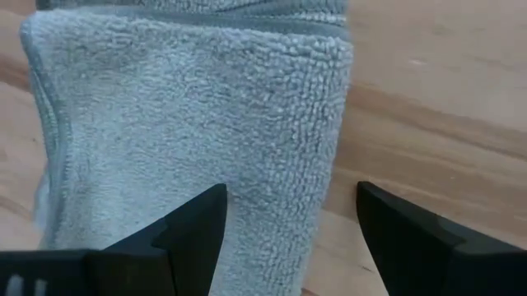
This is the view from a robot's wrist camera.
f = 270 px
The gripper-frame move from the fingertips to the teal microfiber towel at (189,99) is 4.5 cm left, 3.5 cm up and 2.1 cm forward.
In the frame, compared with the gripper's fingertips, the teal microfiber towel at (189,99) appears higher.
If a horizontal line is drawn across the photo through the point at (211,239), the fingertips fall above it.
